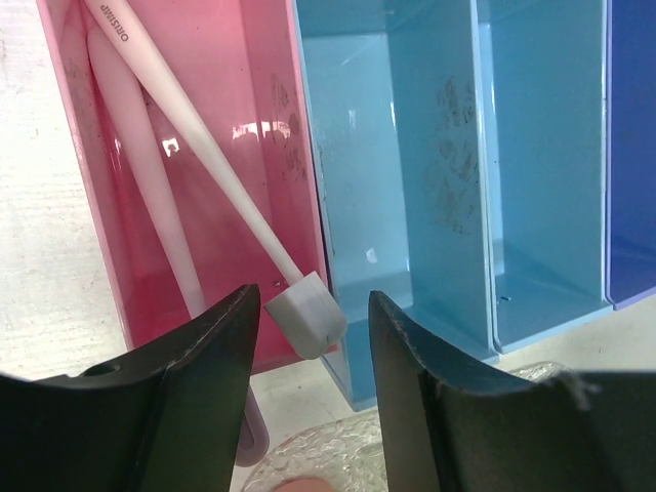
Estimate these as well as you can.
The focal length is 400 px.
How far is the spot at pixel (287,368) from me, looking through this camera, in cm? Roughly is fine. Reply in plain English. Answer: Roughly 24 centimetres.
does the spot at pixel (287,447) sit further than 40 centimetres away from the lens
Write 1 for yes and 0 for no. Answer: 0
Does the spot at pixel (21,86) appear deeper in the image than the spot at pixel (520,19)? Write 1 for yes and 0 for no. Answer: 0
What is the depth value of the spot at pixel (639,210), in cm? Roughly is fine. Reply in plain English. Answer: 25 centimetres from the camera.
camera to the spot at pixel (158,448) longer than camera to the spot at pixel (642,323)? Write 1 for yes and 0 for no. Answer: 0
